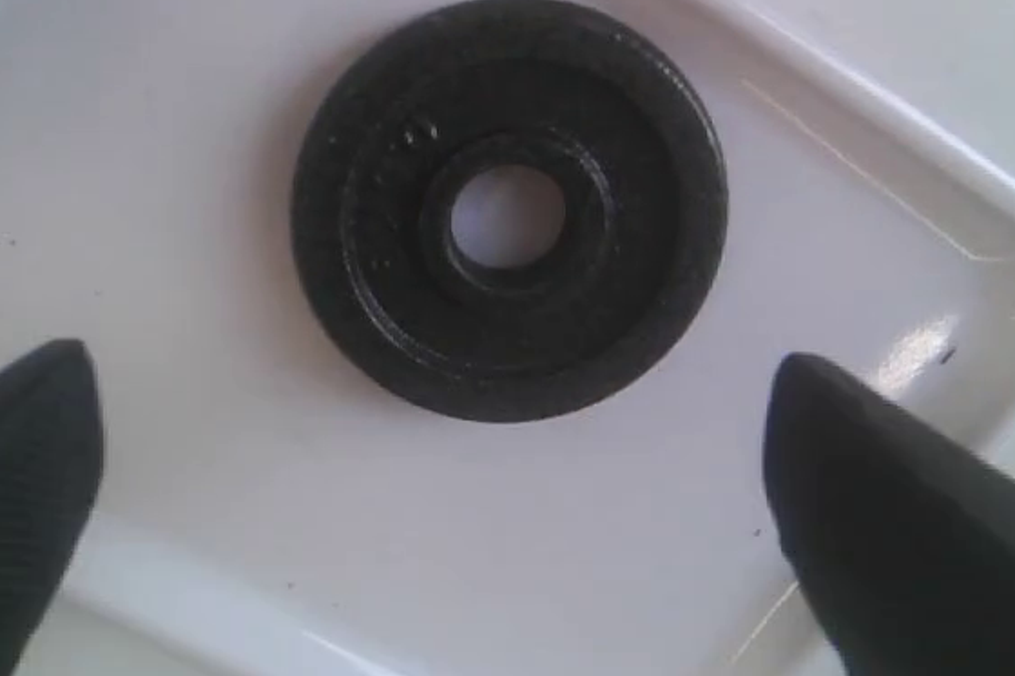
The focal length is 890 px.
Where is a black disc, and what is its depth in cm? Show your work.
Pixel: (542, 84)
Edges: (292, 210), (725, 210)
Apparent size = 725 - 292 = 433 px
Real size ~ 9.5 cm
Depth = focal length * real size / apparent size = 890 * 9.5 / 433 = 19.5 cm
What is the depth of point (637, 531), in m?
0.219
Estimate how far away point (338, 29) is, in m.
0.192
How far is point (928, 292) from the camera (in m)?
0.210
